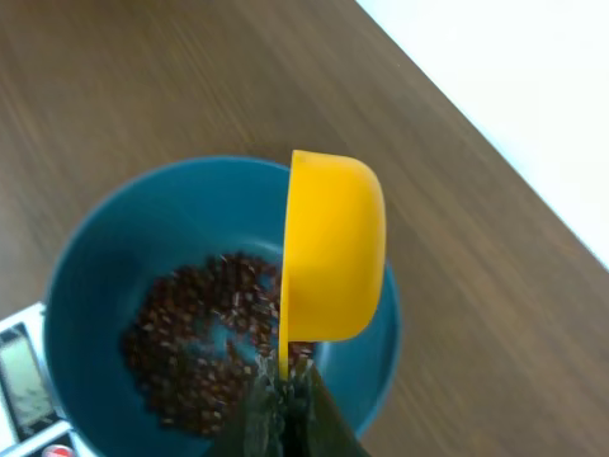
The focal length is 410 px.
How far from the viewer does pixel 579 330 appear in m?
0.349

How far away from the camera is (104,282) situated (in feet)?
0.727

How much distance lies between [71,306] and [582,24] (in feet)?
1.350

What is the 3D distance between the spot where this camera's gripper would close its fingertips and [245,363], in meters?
0.157

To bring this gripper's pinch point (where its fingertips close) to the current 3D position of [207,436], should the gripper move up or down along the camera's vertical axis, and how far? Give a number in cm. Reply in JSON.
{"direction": "down", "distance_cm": 7.7}

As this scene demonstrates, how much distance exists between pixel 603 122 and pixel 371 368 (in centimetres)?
29.7

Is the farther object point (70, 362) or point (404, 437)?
point (404, 437)

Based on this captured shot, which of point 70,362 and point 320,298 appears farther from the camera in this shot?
point 70,362

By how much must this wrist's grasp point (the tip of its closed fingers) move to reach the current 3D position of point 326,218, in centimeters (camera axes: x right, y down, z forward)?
(0.9, -3.7, 1.1)

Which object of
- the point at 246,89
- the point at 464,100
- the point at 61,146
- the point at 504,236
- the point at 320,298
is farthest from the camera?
the point at 464,100

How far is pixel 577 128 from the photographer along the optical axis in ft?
1.192

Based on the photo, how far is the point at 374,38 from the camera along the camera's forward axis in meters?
0.489

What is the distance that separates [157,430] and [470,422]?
0.699 feet

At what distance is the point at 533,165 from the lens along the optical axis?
41.0cm

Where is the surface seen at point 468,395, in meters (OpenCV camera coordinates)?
(0.120, 0.122, 0.303)

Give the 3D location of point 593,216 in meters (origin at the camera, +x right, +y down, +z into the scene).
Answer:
(0.263, -0.011, 0.380)

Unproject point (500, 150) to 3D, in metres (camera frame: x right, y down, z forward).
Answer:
(0.203, -0.081, 0.433)

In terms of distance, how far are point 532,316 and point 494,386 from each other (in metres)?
0.075

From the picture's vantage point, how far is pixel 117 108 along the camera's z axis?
1.202 feet

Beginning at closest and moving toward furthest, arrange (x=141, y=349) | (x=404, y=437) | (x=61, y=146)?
1. (x=141, y=349)
2. (x=404, y=437)
3. (x=61, y=146)

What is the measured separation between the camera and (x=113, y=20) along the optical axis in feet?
1.378

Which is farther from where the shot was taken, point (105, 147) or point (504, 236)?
point (504, 236)

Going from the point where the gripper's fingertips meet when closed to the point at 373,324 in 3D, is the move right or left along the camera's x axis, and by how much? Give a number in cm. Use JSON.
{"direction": "right", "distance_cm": 4.0}

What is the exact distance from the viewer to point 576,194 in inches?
15.19

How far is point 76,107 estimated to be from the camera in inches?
14.11

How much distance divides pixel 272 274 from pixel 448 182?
21.8cm

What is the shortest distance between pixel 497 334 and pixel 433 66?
29.5 cm
